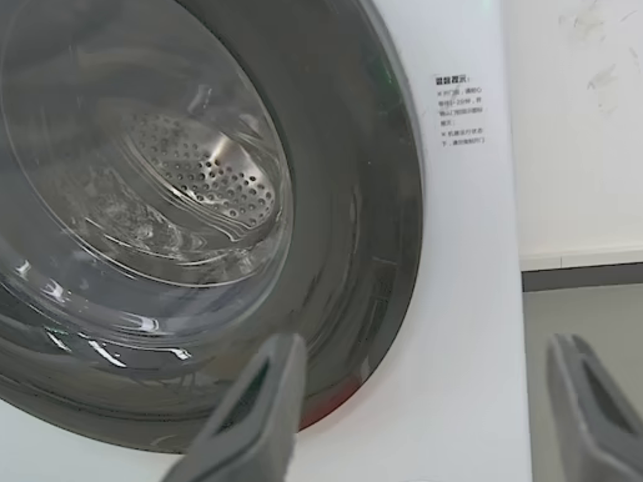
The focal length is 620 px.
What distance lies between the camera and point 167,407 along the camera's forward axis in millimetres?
548

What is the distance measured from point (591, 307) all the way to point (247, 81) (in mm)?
769

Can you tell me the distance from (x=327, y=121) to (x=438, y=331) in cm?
19.5

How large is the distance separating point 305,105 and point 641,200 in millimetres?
778

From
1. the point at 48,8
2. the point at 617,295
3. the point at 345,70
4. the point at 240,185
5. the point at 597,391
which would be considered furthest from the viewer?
the point at 617,295

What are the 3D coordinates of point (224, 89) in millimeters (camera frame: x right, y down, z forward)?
(-70, -111, 489)

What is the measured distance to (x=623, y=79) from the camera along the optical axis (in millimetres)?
911

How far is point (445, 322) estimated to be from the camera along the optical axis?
19.24 inches

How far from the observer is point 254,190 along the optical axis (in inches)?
21.18

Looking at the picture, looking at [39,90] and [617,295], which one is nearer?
[39,90]

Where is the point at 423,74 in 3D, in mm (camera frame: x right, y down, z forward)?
(67, -108, 411)

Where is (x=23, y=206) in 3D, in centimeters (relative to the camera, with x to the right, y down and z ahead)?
(-25.6, -2.8, 58.2)

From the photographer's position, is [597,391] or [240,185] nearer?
[597,391]

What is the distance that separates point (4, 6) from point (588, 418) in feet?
1.665

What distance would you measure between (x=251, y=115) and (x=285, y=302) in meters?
0.145

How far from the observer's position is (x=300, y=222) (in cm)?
45.3

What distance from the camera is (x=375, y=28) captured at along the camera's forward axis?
0.367 meters

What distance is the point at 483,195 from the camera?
0.435 metres

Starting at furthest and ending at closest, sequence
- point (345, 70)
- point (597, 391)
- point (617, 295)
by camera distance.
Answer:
point (617, 295), point (345, 70), point (597, 391)

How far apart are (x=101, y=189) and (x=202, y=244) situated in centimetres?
9.4

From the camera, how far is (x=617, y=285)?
103.8 cm

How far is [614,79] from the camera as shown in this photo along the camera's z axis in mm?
914

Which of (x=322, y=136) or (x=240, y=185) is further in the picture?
(x=240, y=185)
